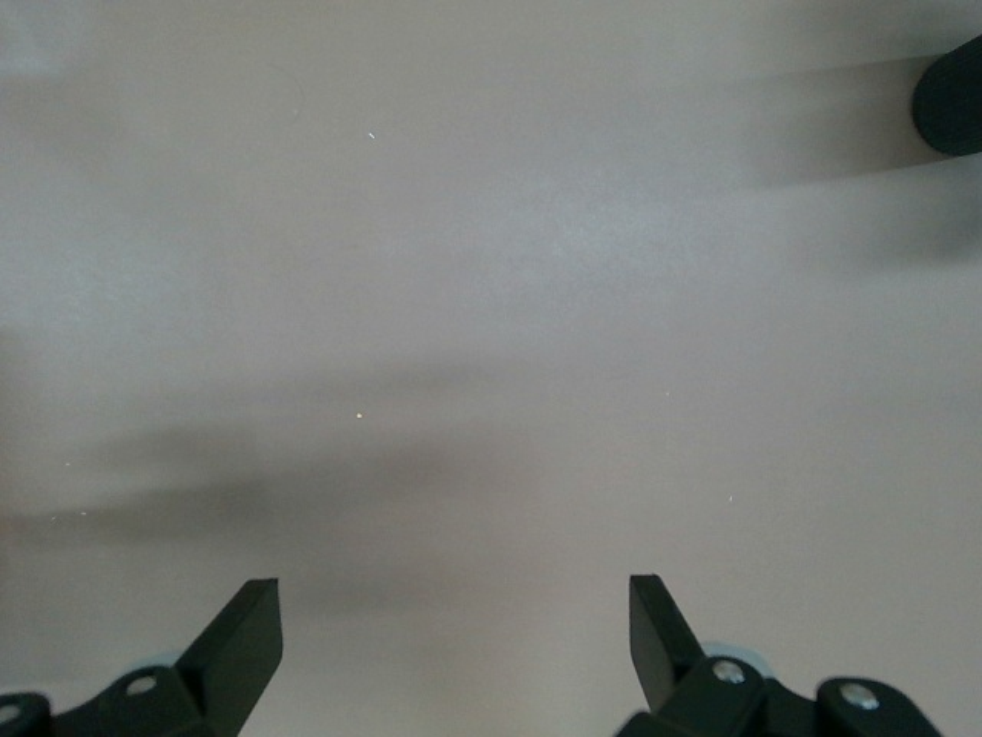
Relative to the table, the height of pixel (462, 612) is 0.0 centimetres.
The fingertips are 43.7 centimetres off the table.
